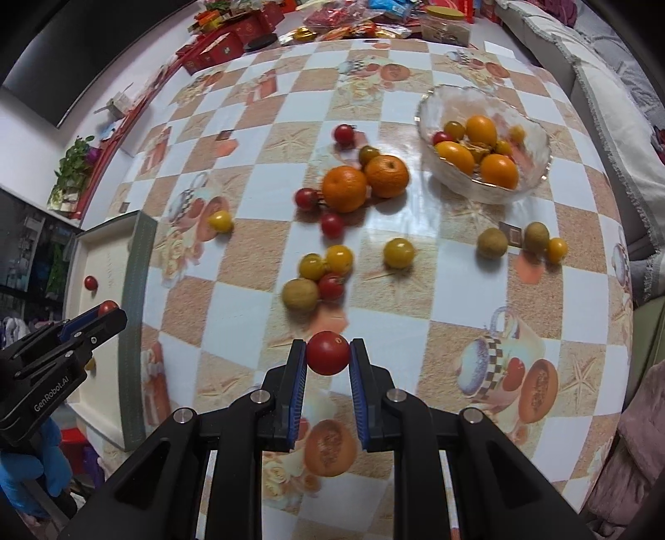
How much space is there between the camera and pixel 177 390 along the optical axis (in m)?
0.211

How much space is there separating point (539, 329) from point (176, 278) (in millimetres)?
347

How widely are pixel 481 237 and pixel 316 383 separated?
168 millimetres

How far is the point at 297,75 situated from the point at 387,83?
13.8 cm

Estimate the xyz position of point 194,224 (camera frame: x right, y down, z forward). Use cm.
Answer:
(-14.6, -6.5, 25.2)

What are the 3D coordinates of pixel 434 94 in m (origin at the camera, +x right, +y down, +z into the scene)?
(0.098, -0.171, 0.169)

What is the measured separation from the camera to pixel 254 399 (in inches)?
2.77

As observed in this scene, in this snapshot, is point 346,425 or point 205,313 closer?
point 346,425

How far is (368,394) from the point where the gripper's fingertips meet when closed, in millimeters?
56

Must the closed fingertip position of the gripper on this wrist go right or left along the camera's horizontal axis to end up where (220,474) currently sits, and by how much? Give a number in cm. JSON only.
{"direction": "left", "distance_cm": 2.5}

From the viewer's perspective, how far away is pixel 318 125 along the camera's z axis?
0.246 meters

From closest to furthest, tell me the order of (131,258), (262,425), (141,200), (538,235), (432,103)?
(262,425)
(538,235)
(432,103)
(131,258)
(141,200)

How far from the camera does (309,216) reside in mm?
219

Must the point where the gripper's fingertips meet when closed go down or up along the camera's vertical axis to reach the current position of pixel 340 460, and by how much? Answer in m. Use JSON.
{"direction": "down", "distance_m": 0.102}

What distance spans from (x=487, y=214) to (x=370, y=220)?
0.104m

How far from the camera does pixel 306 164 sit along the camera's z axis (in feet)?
0.770

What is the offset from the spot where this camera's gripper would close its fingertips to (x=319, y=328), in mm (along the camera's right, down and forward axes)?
(-6, -2, 66)

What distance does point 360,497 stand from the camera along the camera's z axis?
0.500ft

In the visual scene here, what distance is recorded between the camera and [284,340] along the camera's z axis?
0.199 m

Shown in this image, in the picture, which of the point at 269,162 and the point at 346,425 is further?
the point at 269,162

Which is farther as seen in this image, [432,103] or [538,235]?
[432,103]

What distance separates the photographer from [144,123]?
112.9 centimetres

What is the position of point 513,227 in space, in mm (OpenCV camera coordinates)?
(163, -48, 175)

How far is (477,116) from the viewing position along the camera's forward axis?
17.0 cm

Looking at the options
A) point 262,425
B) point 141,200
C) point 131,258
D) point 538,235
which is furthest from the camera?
point 141,200

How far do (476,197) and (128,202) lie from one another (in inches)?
18.13

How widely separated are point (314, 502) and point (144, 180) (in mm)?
472
